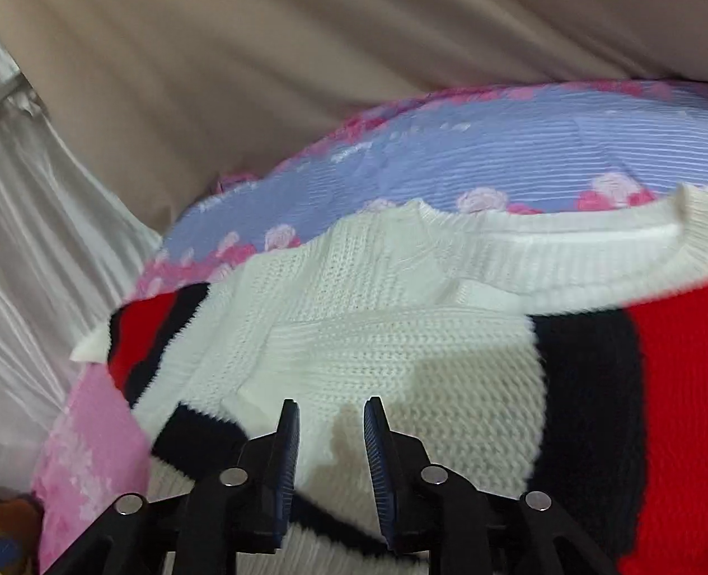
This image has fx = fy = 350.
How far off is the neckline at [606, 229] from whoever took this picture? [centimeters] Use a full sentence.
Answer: The range from the camera to the neckline at [606, 229] is 16.2 centimeters.
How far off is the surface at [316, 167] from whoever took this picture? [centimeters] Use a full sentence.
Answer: The range from the camera to the surface at [316, 167] is 39.2 centimeters.
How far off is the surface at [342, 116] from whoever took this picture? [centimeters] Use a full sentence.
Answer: The range from the camera to the surface at [342, 116] is 46.7 centimeters.
